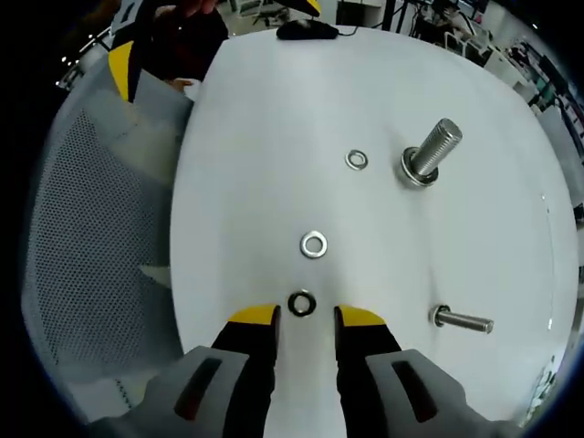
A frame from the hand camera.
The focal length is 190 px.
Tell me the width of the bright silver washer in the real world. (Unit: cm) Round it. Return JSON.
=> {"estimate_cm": 2}
